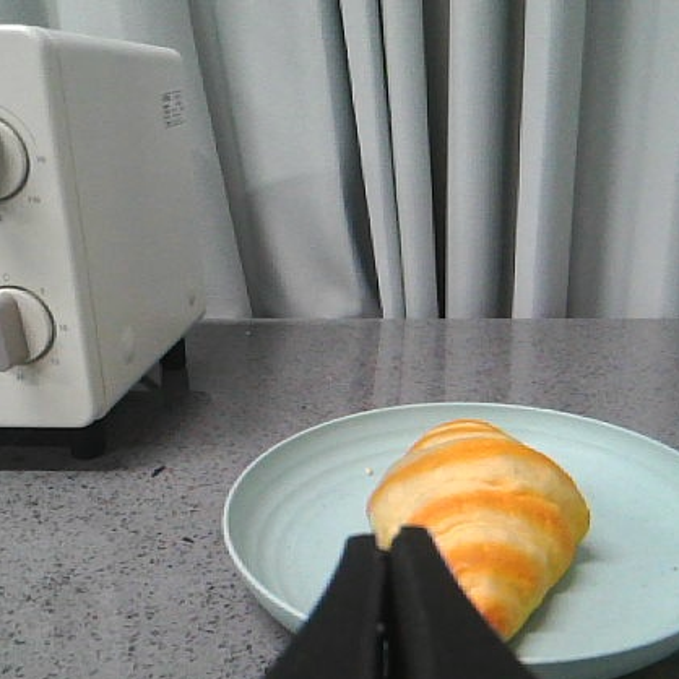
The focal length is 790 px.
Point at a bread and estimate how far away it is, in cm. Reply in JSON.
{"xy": [481, 517], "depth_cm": 27.4}
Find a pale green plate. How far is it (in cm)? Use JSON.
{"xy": [663, 569], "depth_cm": 30.4}
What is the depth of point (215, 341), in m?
0.608
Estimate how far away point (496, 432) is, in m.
0.320
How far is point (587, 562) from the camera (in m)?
0.311
